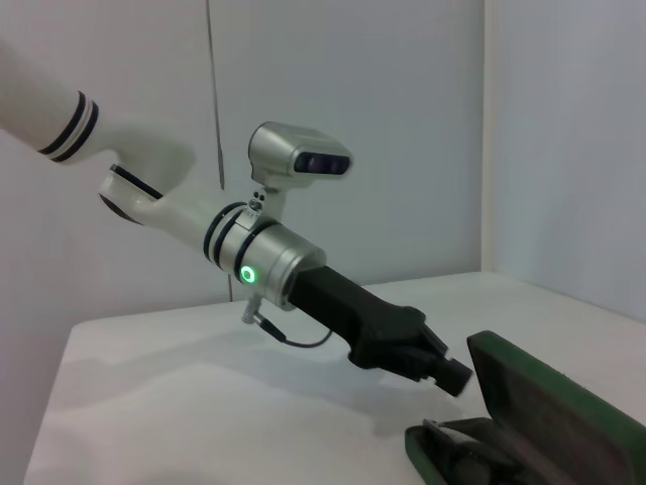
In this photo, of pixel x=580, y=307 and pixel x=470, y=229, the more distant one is pixel x=470, y=229.
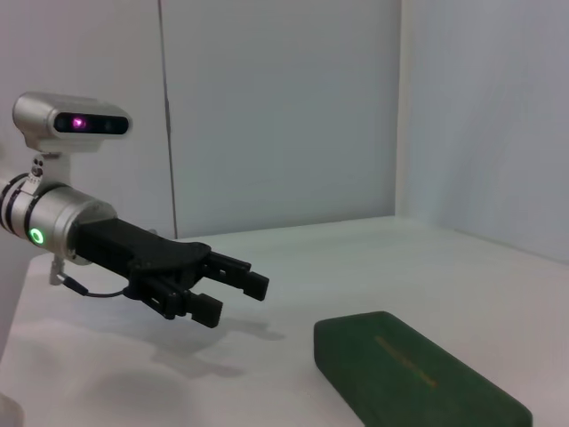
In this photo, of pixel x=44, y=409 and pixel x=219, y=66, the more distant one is pixel x=219, y=66.
